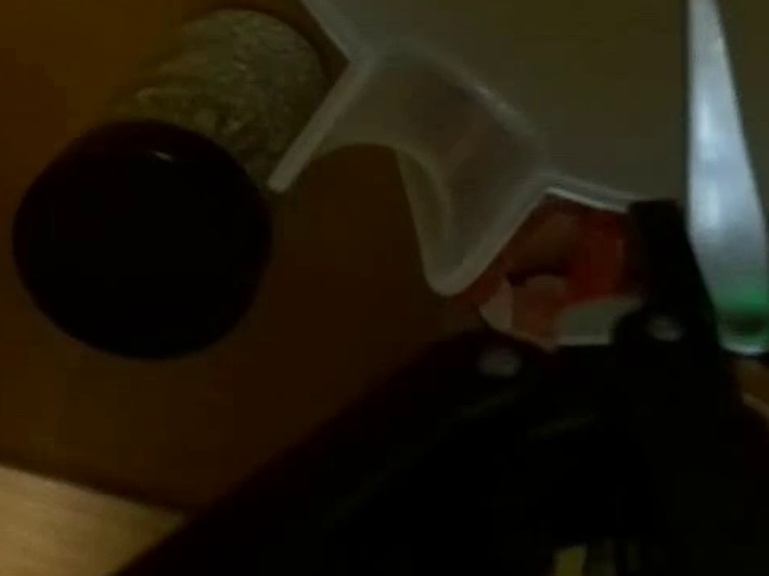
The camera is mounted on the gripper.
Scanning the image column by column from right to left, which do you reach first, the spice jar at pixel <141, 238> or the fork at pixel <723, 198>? the fork
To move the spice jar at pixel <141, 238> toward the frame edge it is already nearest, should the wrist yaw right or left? right
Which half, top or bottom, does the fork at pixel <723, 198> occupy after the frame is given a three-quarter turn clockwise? top
